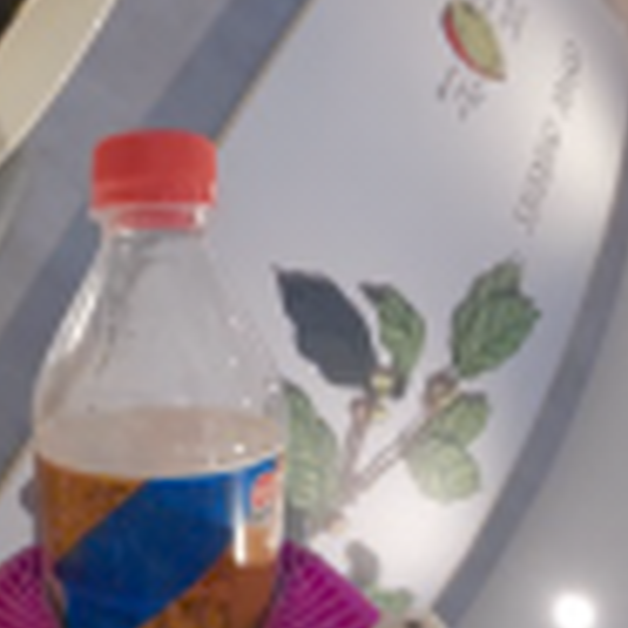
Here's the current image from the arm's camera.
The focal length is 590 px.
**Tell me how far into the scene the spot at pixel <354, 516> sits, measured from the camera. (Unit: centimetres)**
142.4 centimetres

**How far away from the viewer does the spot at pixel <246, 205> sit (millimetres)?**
1282 millimetres

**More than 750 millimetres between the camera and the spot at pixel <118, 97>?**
Yes

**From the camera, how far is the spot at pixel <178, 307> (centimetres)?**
11.8 centimetres

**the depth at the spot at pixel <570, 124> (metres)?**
1.730 metres

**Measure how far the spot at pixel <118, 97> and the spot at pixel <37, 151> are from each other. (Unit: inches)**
8.6 inches

